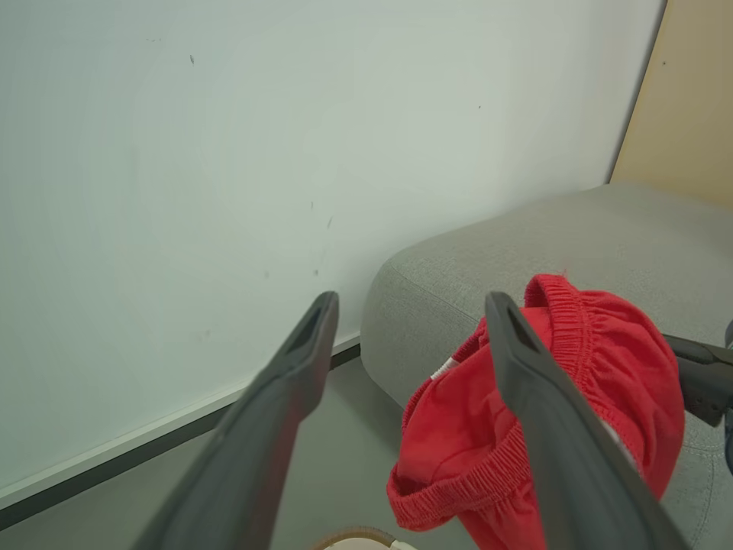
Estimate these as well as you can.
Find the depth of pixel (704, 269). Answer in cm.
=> Pixel (704, 269) sits about 56.9 centimetres away.
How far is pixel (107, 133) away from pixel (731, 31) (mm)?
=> They're about 1451 millimetres apart.
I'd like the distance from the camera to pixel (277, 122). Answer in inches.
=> Looks like 21.8 inches.
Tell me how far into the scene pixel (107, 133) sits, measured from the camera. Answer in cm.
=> About 44.4 centimetres.
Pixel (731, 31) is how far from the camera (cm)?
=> Around 87.0 centimetres.
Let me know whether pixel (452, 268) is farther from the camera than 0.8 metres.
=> No
